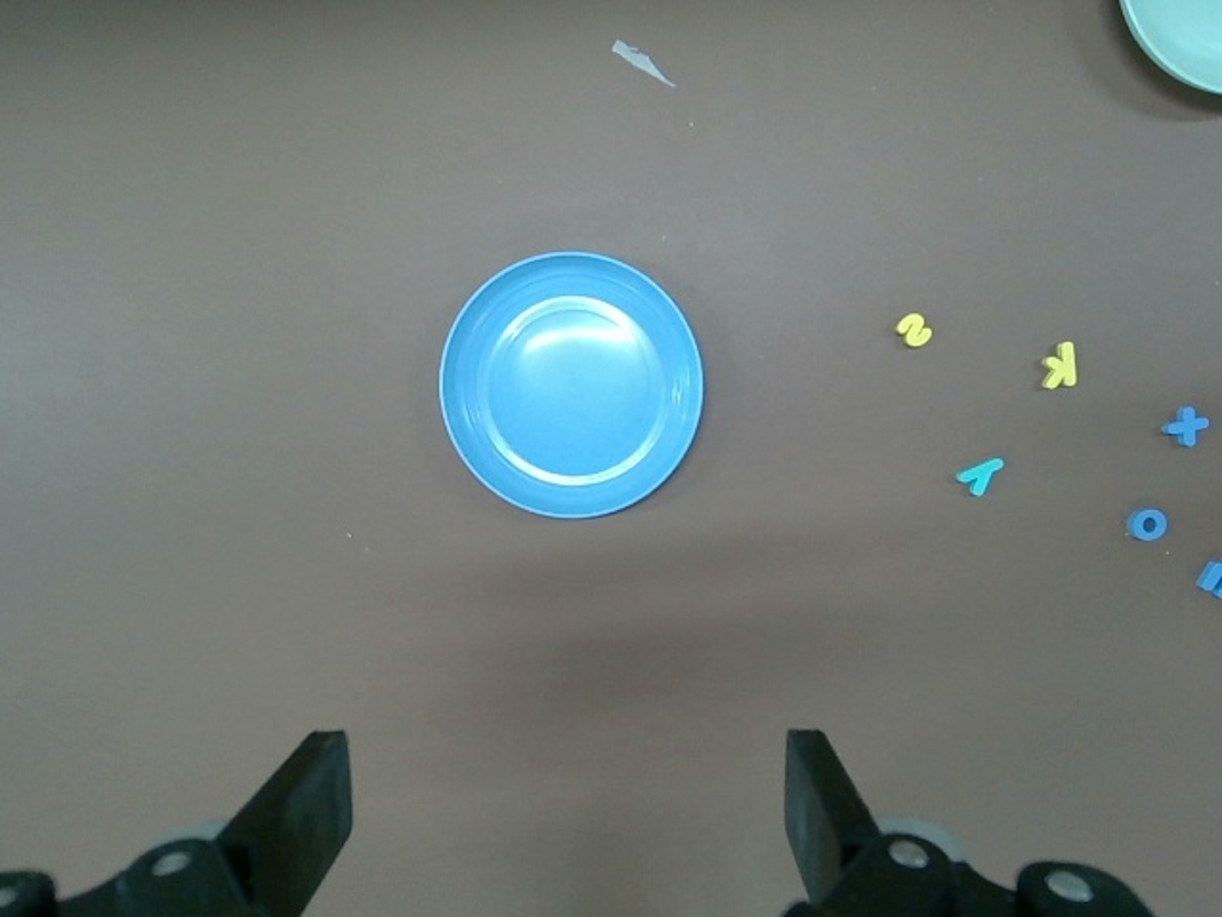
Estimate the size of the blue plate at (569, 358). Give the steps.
Physical span ~ 19.7 cm
Edge pixels: (570, 253), (570, 516)
Span in the image = 516 - 253 = 263 px
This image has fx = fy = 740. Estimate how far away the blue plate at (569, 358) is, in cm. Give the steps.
Distance = focal length * physical span / span in the image = 740 * 19.7 / 263 = 55.4 cm
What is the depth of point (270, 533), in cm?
60.2
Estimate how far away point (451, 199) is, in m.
0.565
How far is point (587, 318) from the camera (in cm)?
56.2
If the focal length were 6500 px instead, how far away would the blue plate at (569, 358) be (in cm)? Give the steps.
Distance = focal length * physical span / span in the image = 6500 * 19.7 / 263 = 486.9 cm
